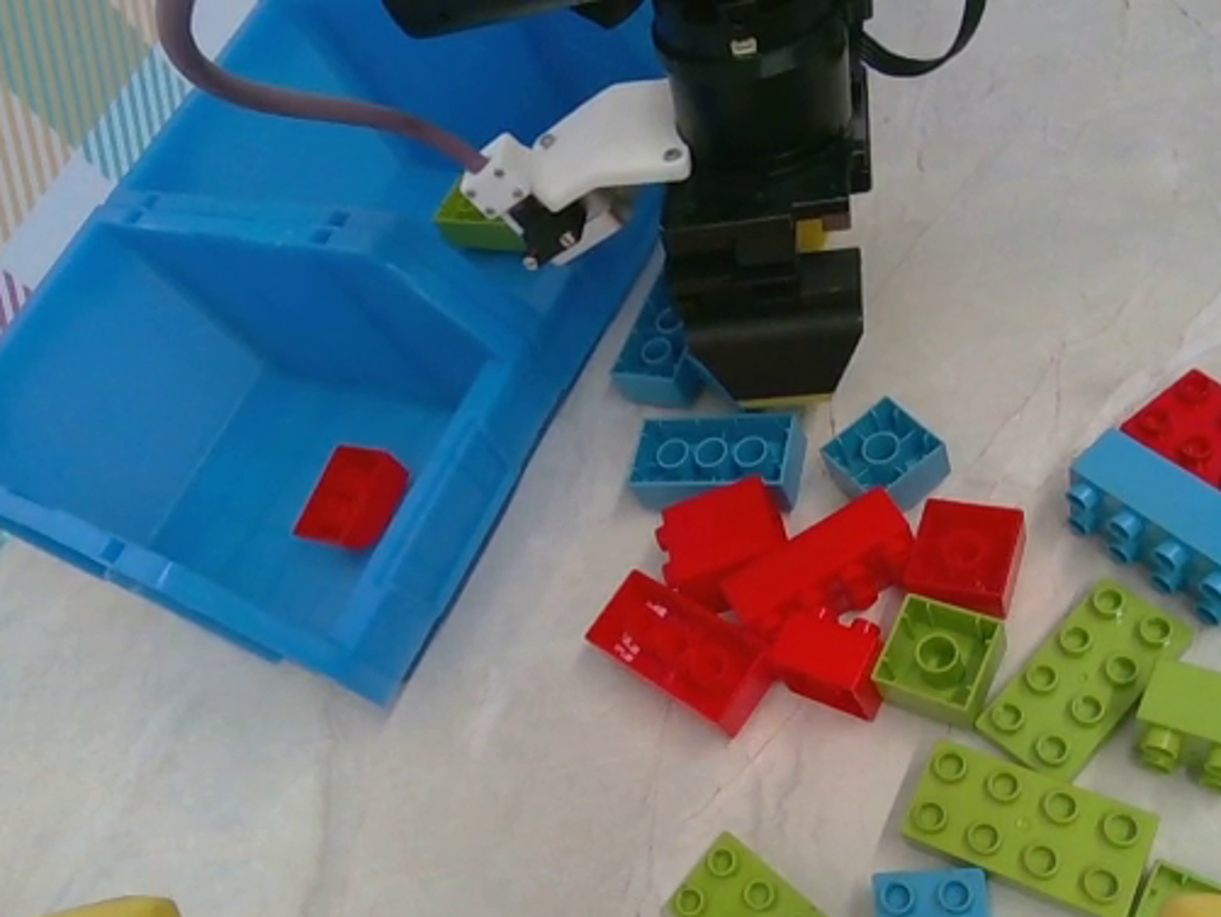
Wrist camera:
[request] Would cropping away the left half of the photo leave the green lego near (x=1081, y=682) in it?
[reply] Yes
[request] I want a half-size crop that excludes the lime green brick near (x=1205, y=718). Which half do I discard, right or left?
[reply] Right
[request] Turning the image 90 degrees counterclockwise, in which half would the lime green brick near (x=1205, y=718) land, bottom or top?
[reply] Top
